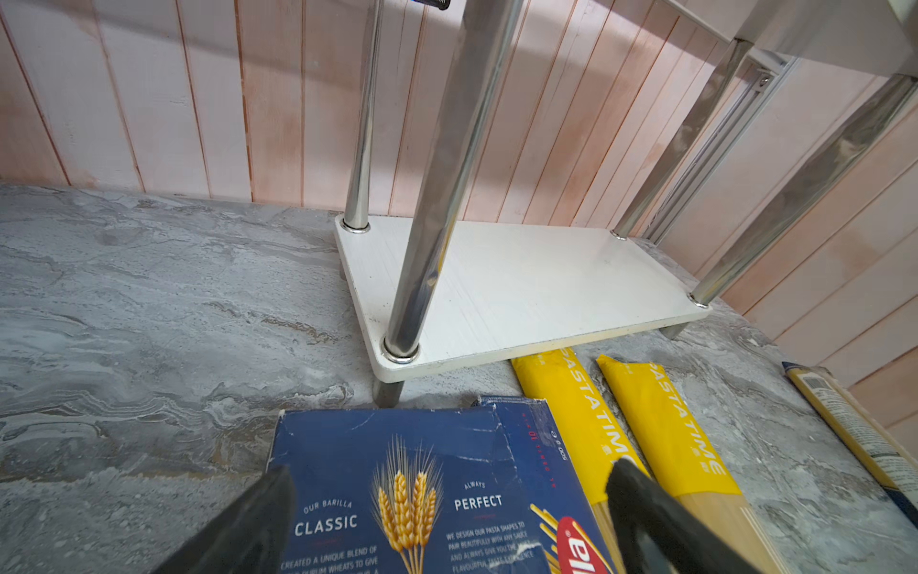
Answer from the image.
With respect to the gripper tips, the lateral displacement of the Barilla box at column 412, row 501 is 2.0 cm left.
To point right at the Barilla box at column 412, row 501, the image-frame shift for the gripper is down.
